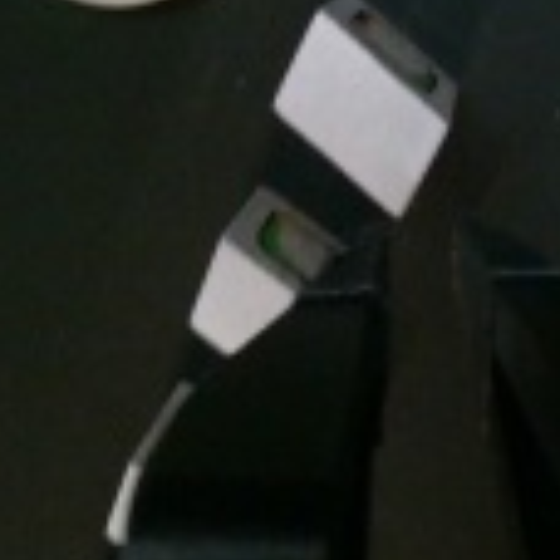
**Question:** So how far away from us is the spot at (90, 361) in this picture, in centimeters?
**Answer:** Maybe 25.9 cm.

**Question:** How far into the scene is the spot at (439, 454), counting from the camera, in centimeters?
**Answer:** 23.5 cm.

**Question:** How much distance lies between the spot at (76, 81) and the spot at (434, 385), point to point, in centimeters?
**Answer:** That's roughly 12.6 cm.

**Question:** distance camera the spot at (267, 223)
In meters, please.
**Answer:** Close to 0.212 m.

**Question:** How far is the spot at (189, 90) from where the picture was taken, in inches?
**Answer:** Looks like 8.9 in.

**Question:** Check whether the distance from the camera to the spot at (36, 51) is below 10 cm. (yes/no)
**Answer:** No.

